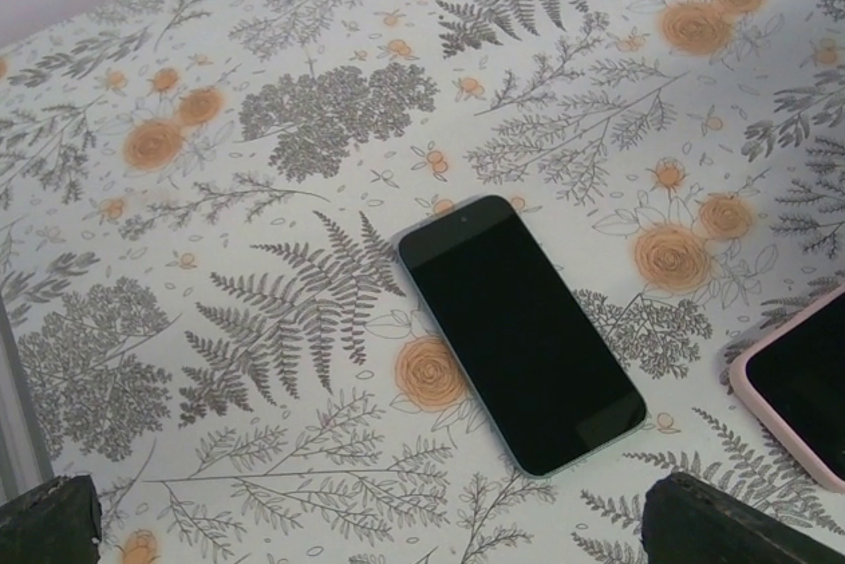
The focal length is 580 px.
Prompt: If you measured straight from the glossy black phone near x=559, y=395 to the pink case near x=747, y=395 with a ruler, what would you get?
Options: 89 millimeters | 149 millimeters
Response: 89 millimeters

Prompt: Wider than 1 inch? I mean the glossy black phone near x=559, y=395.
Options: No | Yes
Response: Yes

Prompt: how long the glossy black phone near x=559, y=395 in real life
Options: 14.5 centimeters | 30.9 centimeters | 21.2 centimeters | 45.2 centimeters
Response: 14.5 centimeters

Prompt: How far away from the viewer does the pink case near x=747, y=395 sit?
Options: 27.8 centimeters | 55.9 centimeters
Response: 27.8 centimeters

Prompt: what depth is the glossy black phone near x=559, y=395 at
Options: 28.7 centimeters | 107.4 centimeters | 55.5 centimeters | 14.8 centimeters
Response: 28.7 centimeters

